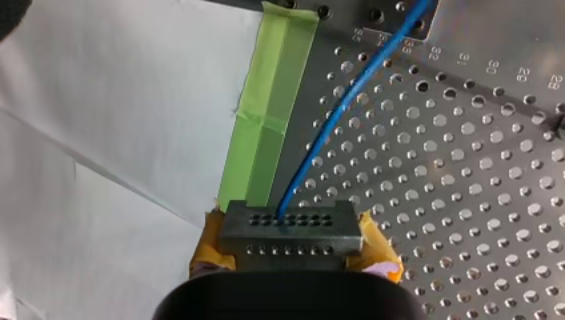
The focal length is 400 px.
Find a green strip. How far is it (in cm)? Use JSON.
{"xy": [287, 30], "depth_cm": 33.4}
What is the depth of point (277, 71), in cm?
34.1
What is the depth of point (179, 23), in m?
0.375
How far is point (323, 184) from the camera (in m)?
0.337
